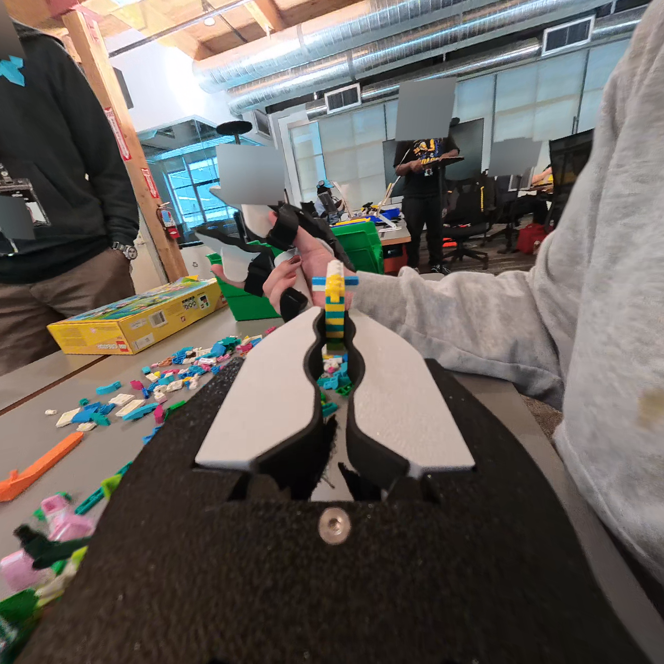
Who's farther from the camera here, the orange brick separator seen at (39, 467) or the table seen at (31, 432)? the table
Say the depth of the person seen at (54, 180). 61.4 centimetres
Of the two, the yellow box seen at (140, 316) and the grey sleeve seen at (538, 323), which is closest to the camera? the grey sleeve
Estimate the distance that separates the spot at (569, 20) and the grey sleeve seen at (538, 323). 677.5 centimetres
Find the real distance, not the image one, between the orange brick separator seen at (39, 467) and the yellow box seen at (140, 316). 27.8 centimetres
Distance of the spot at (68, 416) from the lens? 31.0 centimetres
